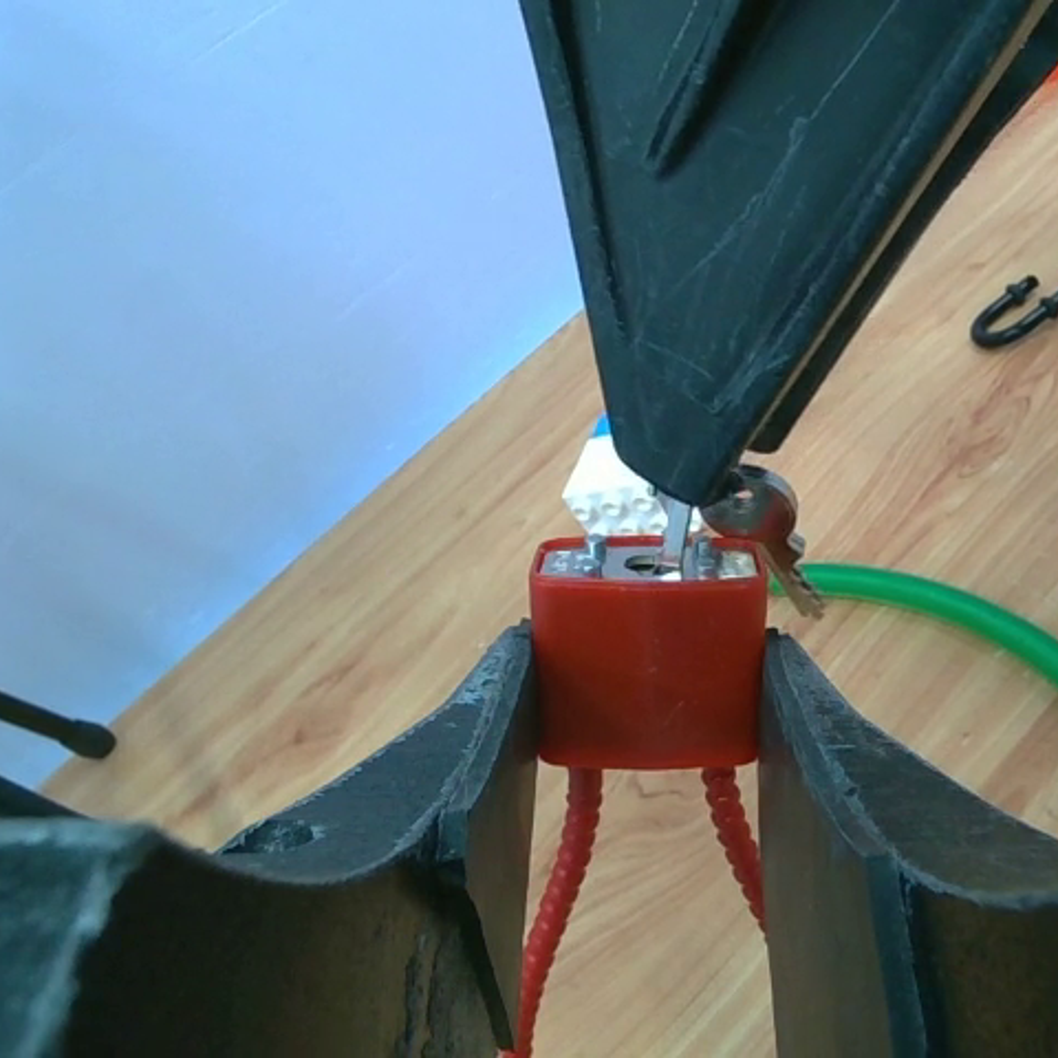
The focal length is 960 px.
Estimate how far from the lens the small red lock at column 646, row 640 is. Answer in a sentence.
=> Relative to the camera, the small red lock at column 646, row 640 sits at a depth of 5.1 inches.
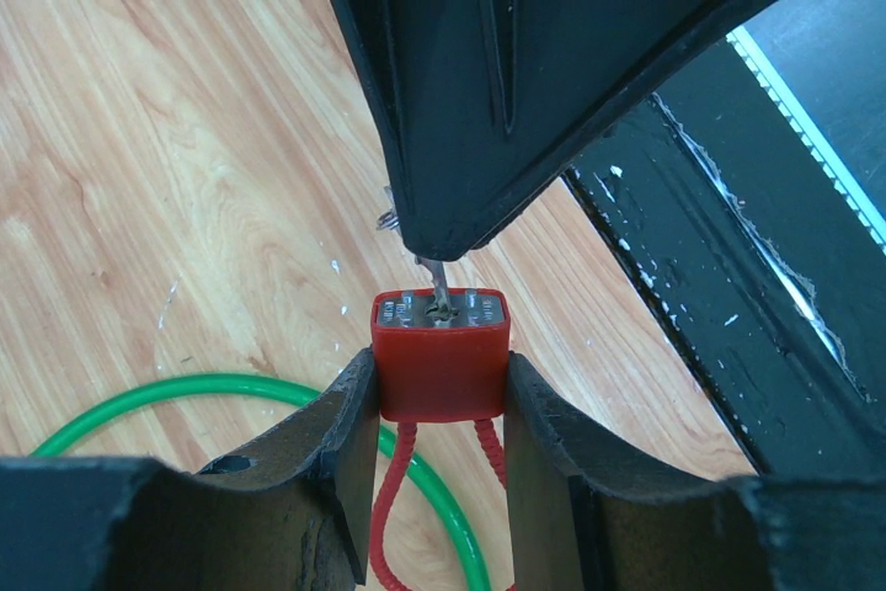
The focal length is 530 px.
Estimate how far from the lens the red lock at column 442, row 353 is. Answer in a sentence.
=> Relative to the camera, the red lock at column 442, row 353 sits at a depth of 4.9 inches.
